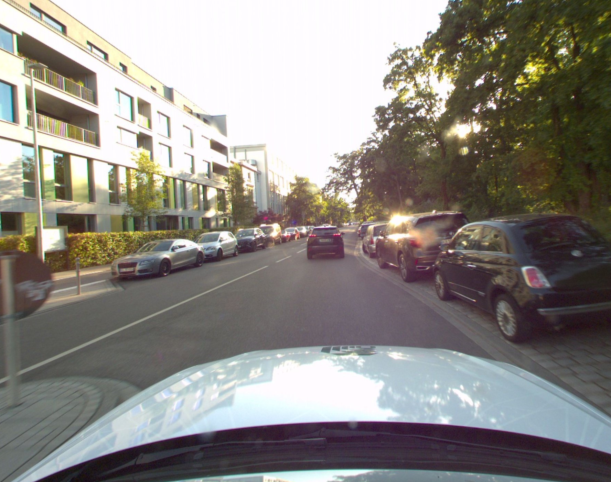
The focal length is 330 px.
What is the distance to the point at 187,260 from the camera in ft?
48.9

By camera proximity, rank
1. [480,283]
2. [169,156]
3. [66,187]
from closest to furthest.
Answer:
[480,283] → [66,187] → [169,156]

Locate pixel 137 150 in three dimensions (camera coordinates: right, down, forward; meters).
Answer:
(-13.43, -7.30, 28.43)

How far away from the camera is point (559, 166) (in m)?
8.83

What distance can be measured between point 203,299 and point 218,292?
515 millimetres

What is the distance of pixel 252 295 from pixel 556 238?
590cm

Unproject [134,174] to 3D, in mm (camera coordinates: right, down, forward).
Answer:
(-11567, -4581, 24268)

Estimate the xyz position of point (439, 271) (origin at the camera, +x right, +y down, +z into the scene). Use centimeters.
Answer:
(257, 58, 613)

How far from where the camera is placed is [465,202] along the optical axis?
59.1 ft

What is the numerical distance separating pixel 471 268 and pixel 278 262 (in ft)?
36.7

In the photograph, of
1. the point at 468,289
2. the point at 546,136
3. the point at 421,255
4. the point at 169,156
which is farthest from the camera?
the point at 169,156

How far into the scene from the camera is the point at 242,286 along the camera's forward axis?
9.10 meters

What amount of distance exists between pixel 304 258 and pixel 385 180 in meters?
16.4

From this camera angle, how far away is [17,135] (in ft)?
62.7

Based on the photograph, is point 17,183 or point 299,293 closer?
point 299,293

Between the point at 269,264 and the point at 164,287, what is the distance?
485 cm

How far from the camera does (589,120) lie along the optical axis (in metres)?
6.93

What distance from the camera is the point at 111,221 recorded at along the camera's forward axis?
25.7 meters

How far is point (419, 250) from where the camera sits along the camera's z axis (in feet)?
24.9

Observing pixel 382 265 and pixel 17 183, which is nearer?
pixel 382 265

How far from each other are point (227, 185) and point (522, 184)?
4112 cm

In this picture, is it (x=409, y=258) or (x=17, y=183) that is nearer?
(x=409, y=258)

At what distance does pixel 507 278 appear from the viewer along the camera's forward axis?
3833 millimetres
